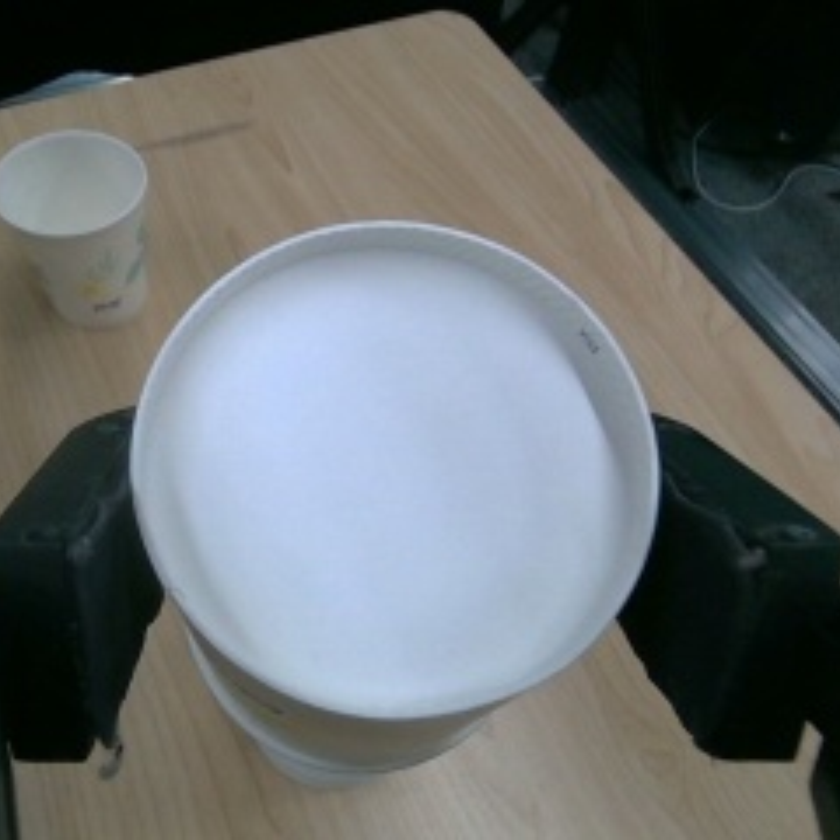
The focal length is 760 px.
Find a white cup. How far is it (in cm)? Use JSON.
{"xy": [71, 180], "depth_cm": 38.5}
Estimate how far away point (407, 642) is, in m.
0.076
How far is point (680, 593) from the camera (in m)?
0.079
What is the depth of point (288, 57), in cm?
54.1
